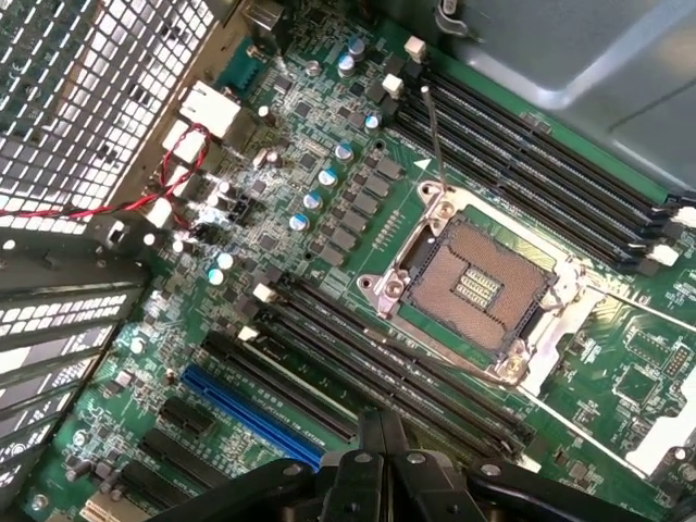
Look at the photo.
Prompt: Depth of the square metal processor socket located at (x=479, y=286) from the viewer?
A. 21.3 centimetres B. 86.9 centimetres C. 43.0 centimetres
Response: A

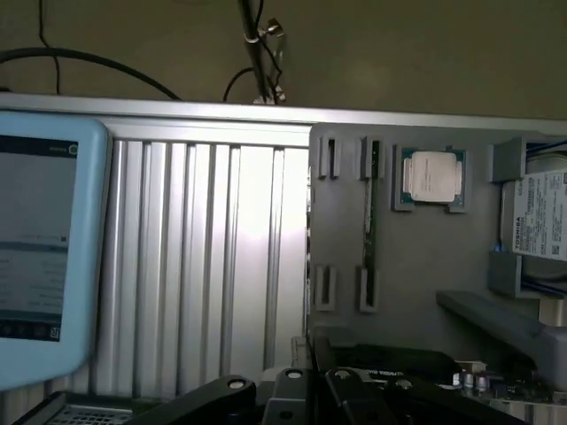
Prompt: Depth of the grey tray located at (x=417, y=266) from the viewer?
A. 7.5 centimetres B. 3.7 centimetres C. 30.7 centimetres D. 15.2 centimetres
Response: C

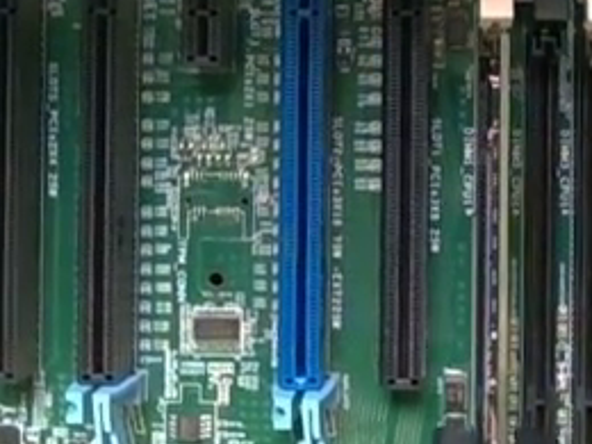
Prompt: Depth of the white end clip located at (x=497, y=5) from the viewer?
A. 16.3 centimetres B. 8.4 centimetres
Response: A

